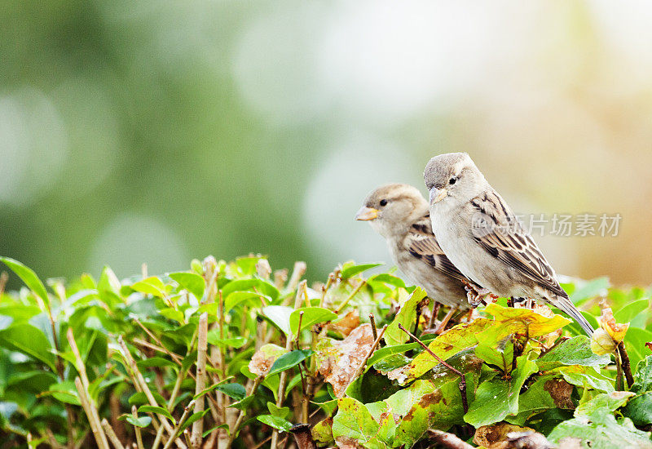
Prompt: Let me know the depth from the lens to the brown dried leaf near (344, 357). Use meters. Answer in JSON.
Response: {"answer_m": 0.492}

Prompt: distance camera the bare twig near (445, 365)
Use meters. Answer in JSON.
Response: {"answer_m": 0.449}

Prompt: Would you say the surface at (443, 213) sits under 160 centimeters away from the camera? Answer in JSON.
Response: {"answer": true}

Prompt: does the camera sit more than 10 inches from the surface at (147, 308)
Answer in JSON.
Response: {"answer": true}

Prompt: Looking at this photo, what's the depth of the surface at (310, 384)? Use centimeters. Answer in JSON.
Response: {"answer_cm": 52.5}

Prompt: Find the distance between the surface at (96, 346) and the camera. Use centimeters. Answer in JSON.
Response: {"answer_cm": 62.1}

